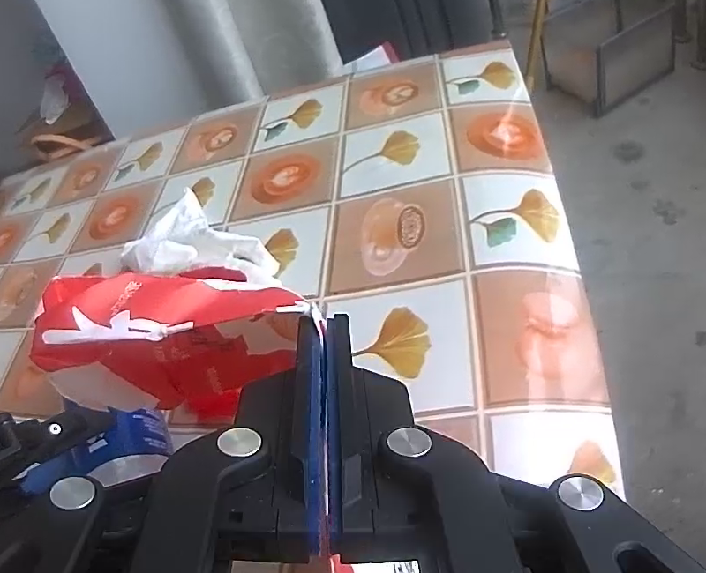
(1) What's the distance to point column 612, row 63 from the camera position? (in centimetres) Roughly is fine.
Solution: 102 cm.
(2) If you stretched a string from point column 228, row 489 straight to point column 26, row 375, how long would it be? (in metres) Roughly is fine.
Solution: 0.43 m.
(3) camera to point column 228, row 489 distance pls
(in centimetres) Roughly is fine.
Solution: 8 cm.
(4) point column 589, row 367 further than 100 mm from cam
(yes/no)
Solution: Yes.
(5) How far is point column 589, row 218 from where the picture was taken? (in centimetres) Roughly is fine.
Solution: 93 cm.
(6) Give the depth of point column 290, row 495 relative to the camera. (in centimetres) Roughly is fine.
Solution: 8 cm.
